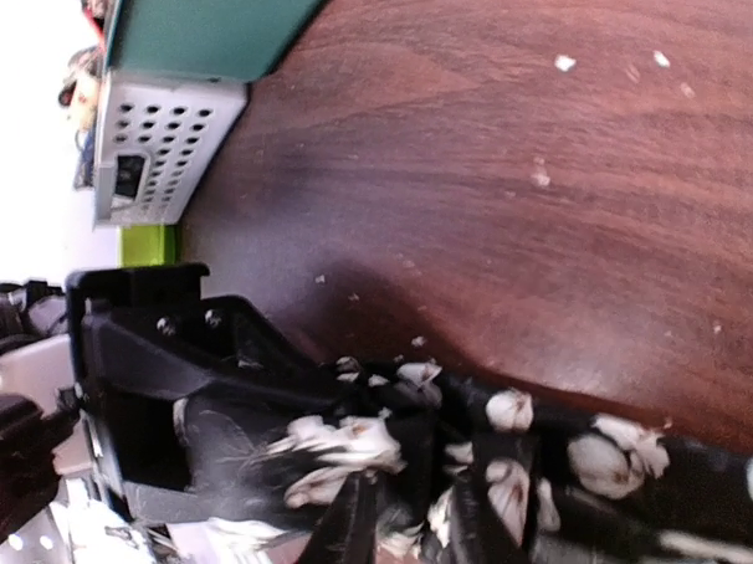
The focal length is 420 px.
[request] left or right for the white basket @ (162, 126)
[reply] left
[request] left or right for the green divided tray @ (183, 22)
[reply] left
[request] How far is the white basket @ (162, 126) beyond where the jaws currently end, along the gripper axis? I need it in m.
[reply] 0.158 m
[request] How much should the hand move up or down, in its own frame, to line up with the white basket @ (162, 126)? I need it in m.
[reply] 0.077 m up
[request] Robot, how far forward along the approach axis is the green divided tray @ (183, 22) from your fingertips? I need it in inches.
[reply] 3.9 in
